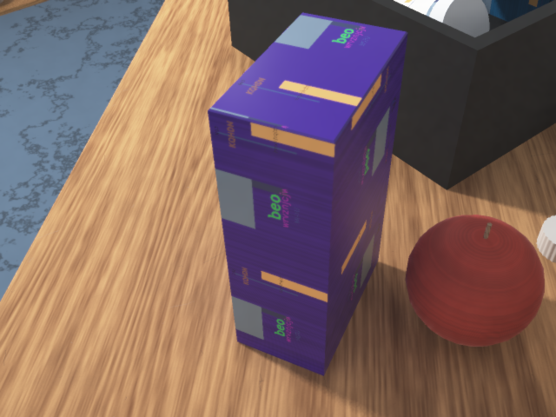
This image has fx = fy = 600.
Seen from the camera, of the surface at (276, 91) and the surface at (461, 2) the further one is the surface at (461, 2).
The camera sees the box at (307, 182) at a depth of 25.5 centimeters.
The actual distance between the surface at (344, 235) and the box at (307, 182) is close to 5.3 centimeters.
Looking through the camera, the surface at (530, 43) is about 42.2 centimeters away.
The surface at (396, 158) lies at a distance from the surface at (318, 281) of about 23.0 centimeters.
